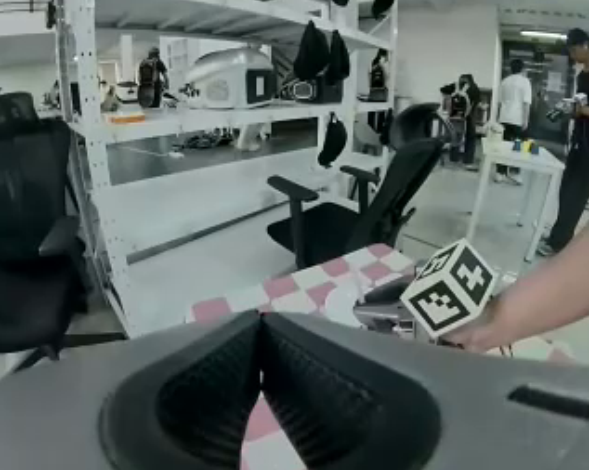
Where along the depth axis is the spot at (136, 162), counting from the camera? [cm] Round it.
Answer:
295
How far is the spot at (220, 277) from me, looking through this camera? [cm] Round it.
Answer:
144
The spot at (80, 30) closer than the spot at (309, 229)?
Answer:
Yes
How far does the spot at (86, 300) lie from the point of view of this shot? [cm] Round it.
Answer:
133
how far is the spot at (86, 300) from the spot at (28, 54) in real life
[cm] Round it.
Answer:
585
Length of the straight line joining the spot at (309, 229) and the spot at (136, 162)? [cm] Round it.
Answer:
263
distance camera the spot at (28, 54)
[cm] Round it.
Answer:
328
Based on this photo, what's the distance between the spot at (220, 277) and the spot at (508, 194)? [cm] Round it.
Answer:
344
